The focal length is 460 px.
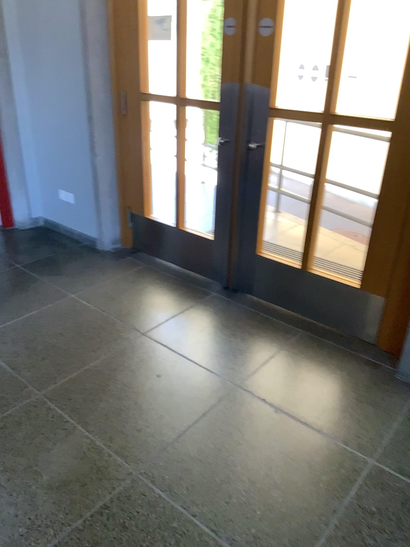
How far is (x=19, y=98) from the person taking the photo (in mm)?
3826

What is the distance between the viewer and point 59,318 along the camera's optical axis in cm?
280

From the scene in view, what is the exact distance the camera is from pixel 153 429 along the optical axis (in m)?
2.01

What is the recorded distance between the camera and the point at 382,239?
2.39 meters

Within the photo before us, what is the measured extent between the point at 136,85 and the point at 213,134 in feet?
2.48

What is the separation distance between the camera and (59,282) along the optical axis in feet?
10.6

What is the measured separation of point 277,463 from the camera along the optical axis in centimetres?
185

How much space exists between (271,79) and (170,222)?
1.28 m

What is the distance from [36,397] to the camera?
7.11 ft

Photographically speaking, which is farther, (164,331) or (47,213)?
(47,213)

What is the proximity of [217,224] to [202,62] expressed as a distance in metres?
1.01

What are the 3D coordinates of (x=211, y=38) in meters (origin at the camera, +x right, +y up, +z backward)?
(0.04, 1.34, -2.66)

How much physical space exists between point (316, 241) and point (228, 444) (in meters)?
2.34

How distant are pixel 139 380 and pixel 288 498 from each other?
0.92m

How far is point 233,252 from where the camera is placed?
3088 millimetres

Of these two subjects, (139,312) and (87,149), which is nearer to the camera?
(139,312)

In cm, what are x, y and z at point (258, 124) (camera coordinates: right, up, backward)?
(32, 83, -265)

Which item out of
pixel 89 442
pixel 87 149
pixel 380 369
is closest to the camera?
pixel 89 442

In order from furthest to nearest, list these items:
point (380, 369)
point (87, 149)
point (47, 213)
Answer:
point (47, 213)
point (87, 149)
point (380, 369)

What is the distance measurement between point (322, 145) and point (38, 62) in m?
2.41

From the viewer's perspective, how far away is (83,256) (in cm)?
364

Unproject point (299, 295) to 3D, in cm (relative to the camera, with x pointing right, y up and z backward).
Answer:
(60, -17, -286)
